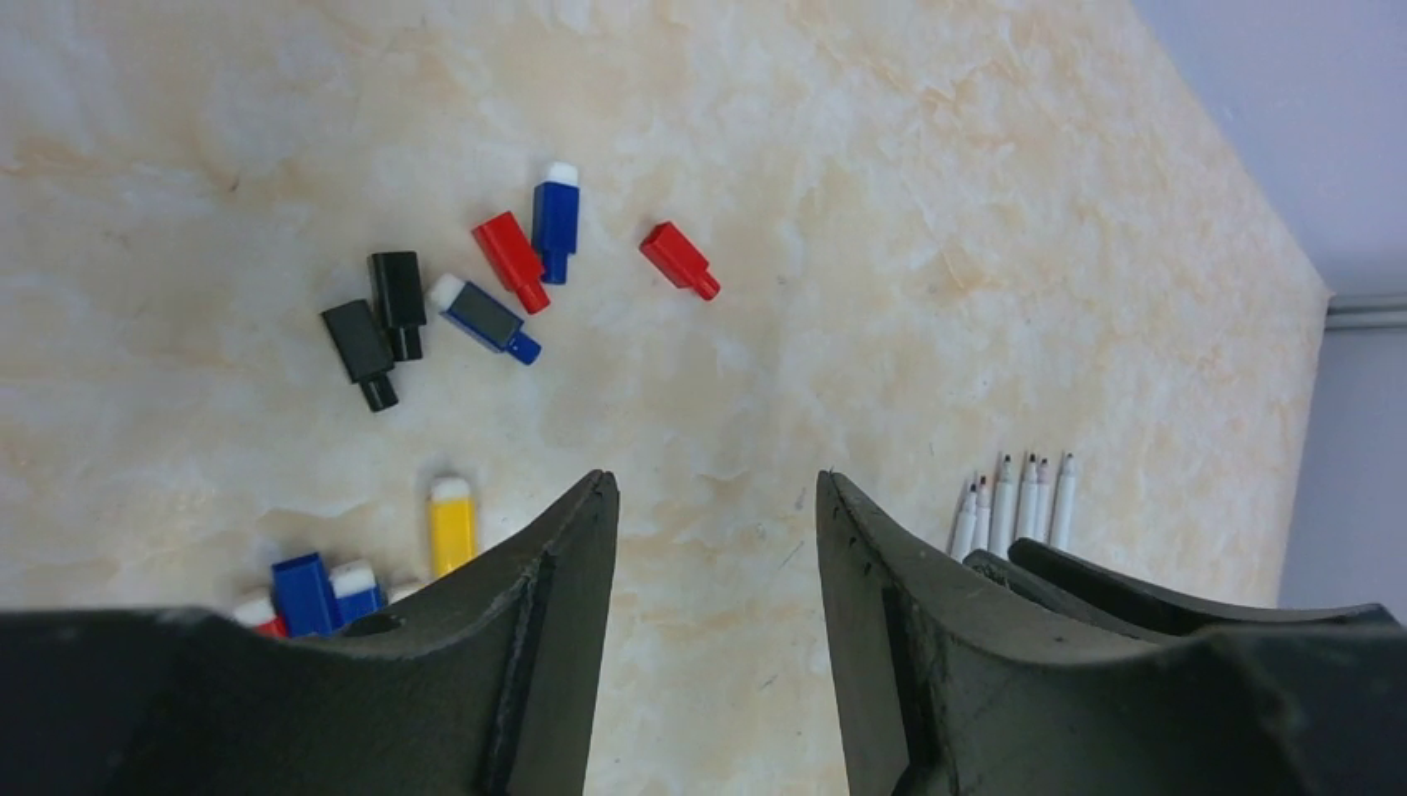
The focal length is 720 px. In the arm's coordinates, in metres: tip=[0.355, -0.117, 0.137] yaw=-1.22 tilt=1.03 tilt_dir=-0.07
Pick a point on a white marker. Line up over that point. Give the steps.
White marker: pixel (1067, 485)
Spot straight below the gripper: (518, 462)
Offset right in the image ≈ 0.342 m
Offset up in the image ≈ -0.023 m
Image right, in the arm's axes = (cos(yaw), sin(yaw)) = (cos(-1.22), sin(-1.22)) = (0.344, -0.939)
Image up, in the arm's axes = (-sin(yaw), cos(yaw)) = (0.939, 0.344)
Move = offset right × image right + offset up × image up = 0.342 × (0.344, -0.939) + (-0.023) × (0.939, 0.344) = (0.096, -0.329) m
New position = tip + move = (0.355, -0.117) + (0.096, -0.329) = (0.451, -0.446) m
Distance to move = √(0.096² + (-0.329)²) = 0.343 m
Already lined up (within 0.02 m)? 0.343 ≥ 0.02, so no
